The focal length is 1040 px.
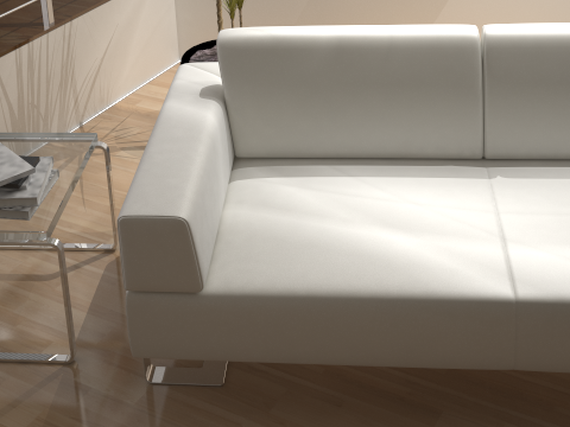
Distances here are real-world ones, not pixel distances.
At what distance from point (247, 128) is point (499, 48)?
0.72 meters

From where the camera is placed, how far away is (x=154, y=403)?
9.05ft

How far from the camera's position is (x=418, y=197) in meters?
2.77

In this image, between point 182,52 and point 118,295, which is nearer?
point 118,295

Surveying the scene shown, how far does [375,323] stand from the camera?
8.16ft

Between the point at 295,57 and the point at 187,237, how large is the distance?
71 centimetres

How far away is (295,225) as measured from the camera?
268cm

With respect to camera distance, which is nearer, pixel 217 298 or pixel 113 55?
pixel 217 298

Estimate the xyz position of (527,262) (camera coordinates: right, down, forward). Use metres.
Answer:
(0.56, 0.10, 2.53)

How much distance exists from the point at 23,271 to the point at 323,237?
43.2 inches

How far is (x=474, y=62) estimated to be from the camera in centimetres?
285

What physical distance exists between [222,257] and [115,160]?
53.5 inches

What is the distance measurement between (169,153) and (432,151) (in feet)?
2.48

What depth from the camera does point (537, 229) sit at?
8.64 ft

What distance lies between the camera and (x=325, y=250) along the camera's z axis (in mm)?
2587

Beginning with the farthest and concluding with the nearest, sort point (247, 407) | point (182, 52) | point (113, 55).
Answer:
point (182, 52) → point (113, 55) → point (247, 407)

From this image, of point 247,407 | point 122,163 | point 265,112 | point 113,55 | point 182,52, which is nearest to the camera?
point 247,407

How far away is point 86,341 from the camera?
297cm

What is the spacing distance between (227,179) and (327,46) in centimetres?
46

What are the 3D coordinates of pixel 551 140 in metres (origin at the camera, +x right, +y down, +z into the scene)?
(0.72, -0.20, 2.89)

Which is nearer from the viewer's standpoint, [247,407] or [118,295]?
[247,407]

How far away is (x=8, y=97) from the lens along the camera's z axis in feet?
12.1

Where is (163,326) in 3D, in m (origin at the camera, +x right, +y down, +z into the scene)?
(-0.29, 0.26, 2.54)
